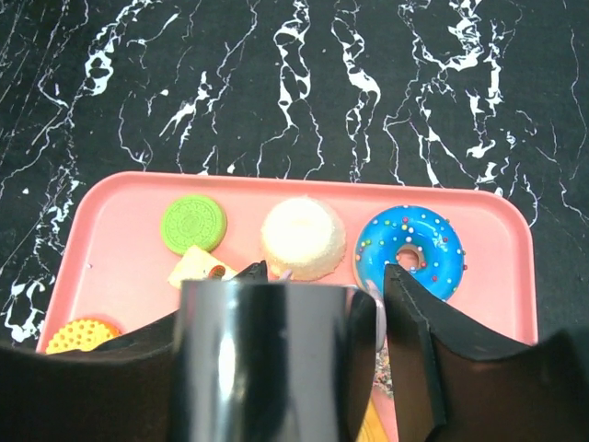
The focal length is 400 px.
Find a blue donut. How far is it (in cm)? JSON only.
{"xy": [409, 227], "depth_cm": 24.0}
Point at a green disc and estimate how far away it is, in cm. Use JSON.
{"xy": [195, 218], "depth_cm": 27.2}
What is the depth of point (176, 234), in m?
0.270
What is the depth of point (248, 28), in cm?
33.1
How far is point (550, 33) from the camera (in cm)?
31.7
